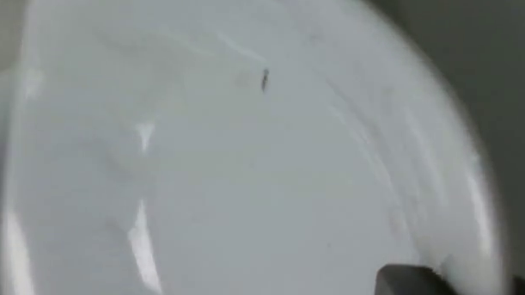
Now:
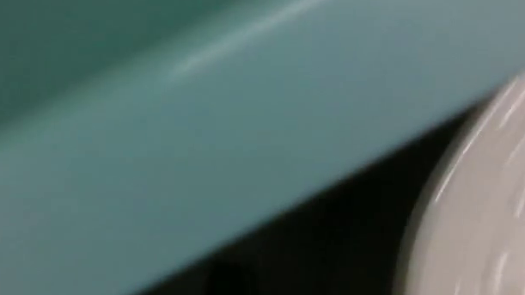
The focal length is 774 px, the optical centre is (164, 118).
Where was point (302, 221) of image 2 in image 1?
out of view
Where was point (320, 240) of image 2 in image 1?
out of view
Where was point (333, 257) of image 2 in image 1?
out of view
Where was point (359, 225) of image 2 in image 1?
out of view
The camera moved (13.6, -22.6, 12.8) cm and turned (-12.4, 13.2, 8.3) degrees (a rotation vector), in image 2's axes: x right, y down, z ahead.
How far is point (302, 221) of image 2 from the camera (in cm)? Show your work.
Match in image 1: out of view, so can't triangulate
Depth by eye ≈ 14.0 cm
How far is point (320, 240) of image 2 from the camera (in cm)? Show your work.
Match in image 1: out of view, so can't triangulate
Depth by eye ≈ 14.1 cm
